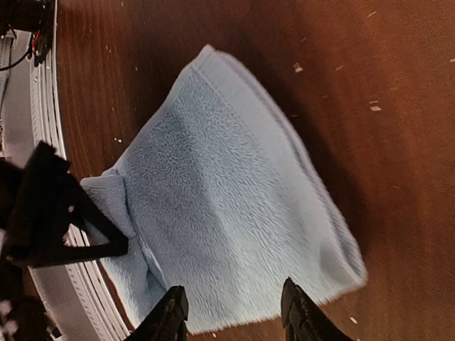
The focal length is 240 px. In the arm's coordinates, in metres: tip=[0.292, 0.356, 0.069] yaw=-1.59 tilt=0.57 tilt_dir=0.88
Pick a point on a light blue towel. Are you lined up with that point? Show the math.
Light blue towel: pixel (215, 193)
Where the gripper would land: (271, 255)
Error right in the picture ≈ -0.036 m
Error up in the picture ≈ 0.035 m
Picture right, in the arm's axes = (cos(yaw), sin(yaw)) = (cos(-1.59), sin(-1.59)) = (-0.019, -1.000)
Picture up, in the arm's axes = (-sin(yaw), cos(yaw)) = (1.000, -0.019)
Move = error right * picture right + error up * picture up = -0.036 * (-0.019, -1.000) + 0.035 * (1.000, -0.019) = (0.036, 0.035) m
Target = tip + move = (0.292, 0.356) + (0.036, 0.035) = (0.328, 0.391) m
Length of the move = sqrt(0.036^2 + 0.035^2) = 0.050 m
Lined up (within 0.02 m)? 0.050 >= 0.02, so no
